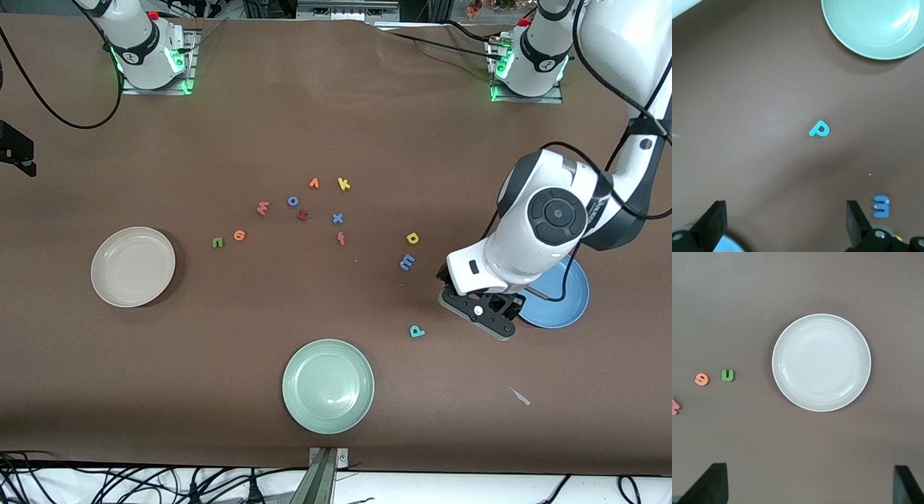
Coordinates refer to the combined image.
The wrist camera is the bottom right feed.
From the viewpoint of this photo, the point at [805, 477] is 0.634 m away.
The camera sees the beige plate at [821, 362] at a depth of 0.582 m.
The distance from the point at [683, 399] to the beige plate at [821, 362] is 0.305 m.
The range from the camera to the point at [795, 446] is 0.625 m.
